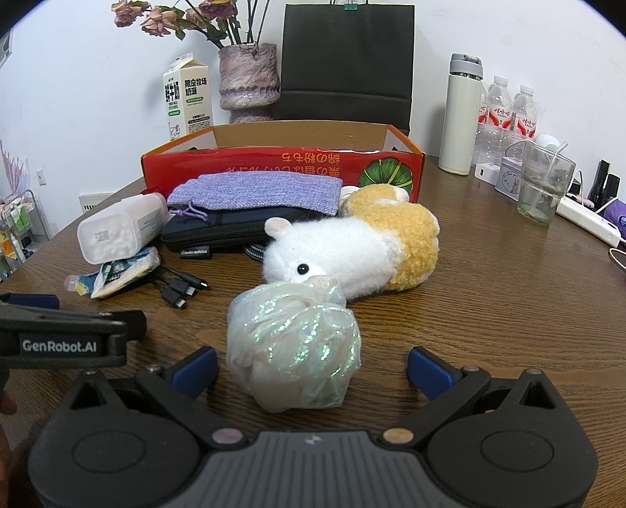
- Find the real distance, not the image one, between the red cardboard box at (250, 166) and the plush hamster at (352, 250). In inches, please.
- ~7.0 in
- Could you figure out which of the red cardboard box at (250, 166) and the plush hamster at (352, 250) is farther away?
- the red cardboard box
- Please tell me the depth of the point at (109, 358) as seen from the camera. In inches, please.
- ~4.5 in
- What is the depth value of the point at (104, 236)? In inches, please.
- ~7.9 in
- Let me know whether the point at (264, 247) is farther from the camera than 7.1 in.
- yes
